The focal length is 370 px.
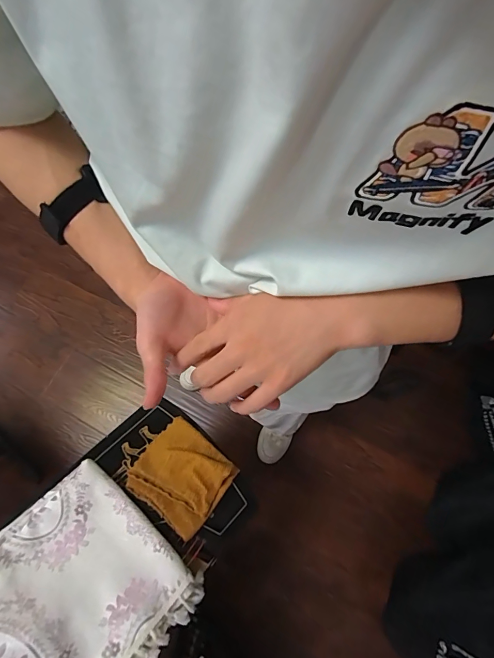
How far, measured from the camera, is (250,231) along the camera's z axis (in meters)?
0.247

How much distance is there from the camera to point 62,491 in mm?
600

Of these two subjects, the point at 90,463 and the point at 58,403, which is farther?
the point at 58,403

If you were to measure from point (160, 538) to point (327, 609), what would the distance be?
29.47 inches

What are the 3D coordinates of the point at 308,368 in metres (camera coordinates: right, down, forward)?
(0.048, 0.031, 0.290)

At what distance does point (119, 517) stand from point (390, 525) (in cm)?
86.2

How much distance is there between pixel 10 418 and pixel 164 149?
1231 mm

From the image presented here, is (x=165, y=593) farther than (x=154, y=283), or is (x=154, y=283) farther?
(x=165, y=593)

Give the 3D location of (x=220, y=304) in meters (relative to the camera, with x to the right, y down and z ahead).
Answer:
(-0.024, -0.022, 0.334)

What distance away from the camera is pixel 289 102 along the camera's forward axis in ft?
0.487

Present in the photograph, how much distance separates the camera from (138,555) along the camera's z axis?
577 millimetres

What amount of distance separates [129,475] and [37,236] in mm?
1207

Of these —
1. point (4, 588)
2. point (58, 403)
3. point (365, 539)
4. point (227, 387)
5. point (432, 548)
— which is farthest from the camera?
point (58, 403)

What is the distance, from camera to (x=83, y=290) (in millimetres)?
1341

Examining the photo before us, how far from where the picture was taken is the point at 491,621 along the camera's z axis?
80.2 cm

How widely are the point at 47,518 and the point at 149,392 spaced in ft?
1.515

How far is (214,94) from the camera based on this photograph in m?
0.175

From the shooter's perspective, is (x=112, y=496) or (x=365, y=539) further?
(x=365, y=539)

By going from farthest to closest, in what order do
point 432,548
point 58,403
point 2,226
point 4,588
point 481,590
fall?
point 2,226
point 58,403
point 432,548
point 481,590
point 4,588

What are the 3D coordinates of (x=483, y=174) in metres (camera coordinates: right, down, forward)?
(0.108, -0.070, 0.169)

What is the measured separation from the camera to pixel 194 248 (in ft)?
1.016

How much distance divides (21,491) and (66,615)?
0.723m

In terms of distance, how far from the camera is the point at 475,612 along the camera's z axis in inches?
32.29
